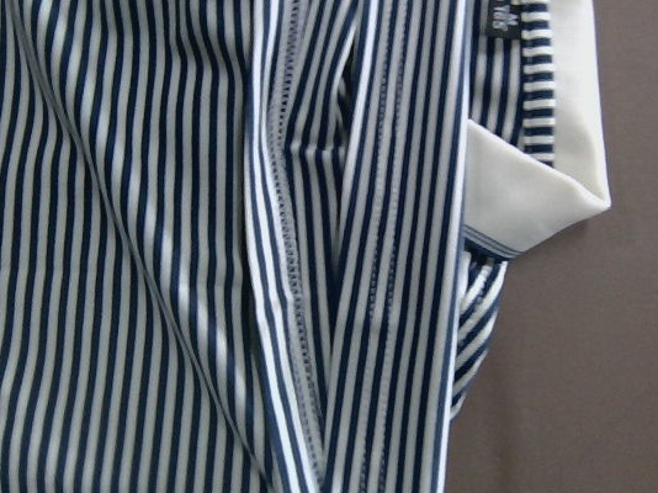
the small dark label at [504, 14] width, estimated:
1.3cm
